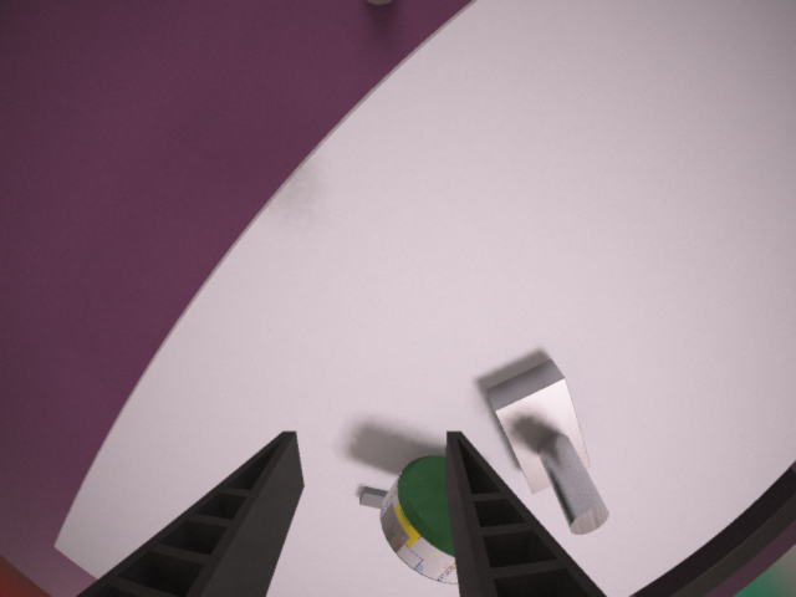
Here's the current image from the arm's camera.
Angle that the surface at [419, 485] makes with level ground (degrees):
90
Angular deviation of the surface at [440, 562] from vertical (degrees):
71
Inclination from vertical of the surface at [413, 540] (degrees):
44
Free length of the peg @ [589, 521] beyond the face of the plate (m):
0.06
